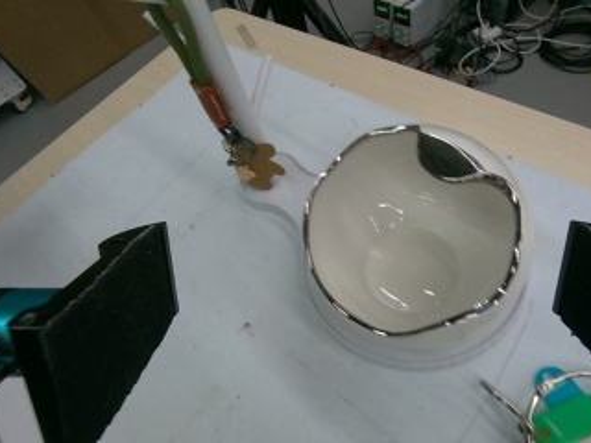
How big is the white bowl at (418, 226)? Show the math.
Physical size ≈ 15.3 cm
Edge pixels: (416, 126), (416, 366)
Size in the image = 366 - 126 = 240 px
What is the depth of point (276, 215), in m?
0.360
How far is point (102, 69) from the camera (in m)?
1.680
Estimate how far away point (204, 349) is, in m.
0.308
